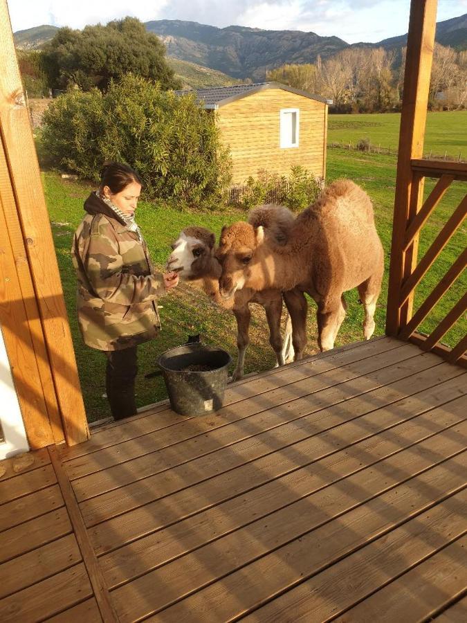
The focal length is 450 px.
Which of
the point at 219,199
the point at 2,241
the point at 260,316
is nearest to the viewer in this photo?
the point at 2,241

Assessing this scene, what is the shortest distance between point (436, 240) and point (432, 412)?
57.4 inches

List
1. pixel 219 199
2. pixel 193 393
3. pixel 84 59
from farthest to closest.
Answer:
pixel 84 59, pixel 219 199, pixel 193 393

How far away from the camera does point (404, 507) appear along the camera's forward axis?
2.40 m

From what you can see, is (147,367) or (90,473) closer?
(90,473)

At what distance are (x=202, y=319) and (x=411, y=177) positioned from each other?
12.6 feet

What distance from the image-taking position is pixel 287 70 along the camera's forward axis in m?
66.1

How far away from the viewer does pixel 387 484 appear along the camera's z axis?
257cm

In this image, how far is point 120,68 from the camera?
3691 centimetres

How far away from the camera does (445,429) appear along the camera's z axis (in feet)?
9.95

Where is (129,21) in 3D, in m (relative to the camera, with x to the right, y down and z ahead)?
(-10.15, -28.20, 43.66)

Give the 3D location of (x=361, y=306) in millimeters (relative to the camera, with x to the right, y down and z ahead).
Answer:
(2328, -94, 8172)

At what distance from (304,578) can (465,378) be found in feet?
7.69

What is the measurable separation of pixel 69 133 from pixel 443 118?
40.8 metres

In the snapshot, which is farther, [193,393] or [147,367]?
[147,367]

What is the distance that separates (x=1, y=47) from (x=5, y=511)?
2411 mm

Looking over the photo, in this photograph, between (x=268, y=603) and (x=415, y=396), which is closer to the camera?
(x=268, y=603)

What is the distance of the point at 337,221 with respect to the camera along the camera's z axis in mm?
4277

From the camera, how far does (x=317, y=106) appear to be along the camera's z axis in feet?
59.7

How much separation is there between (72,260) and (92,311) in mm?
348

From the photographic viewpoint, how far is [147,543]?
223 centimetres

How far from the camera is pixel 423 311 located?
3.96 metres

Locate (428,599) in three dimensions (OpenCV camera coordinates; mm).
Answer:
(832, 1225, 1915)
